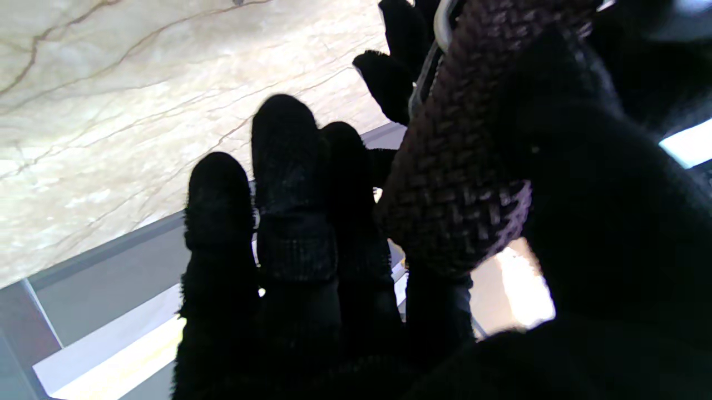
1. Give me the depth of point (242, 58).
Its depth is about 21.2 centimetres.
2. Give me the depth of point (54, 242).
Its depth is about 27.3 centimetres.
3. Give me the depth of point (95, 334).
Its depth is about 29.9 centimetres.
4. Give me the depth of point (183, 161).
Its depth is about 28.6 centimetres.
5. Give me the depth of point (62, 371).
Its depth is about 27.6 centimetres.
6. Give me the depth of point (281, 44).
Its depth is about 22.3 centimetres.
